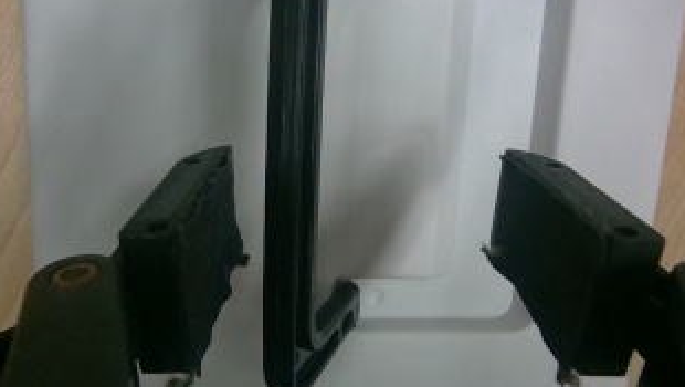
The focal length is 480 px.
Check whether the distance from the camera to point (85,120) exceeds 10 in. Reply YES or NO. NO.
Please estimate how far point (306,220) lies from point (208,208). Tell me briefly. Straight-line distance, point (306,220) to point (208,208): 0.7 in.
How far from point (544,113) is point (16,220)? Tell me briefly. Straight-line distance, point (16,220) to point (544,113): 6.7 in.
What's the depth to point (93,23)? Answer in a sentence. The z-distance from the camera to point (93,23) is 5.3 in.
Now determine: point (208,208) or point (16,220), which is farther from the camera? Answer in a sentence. Between point (16,220) and point (208,208), the one that lies farther from the camera is point (16,220).
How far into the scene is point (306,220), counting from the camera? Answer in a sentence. Point (306,220) is at a depth of 3.6 in.
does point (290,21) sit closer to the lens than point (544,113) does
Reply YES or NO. YES.
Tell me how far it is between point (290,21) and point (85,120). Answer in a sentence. Between point (290,21) and point (85,120), the distance is 3.6 in.
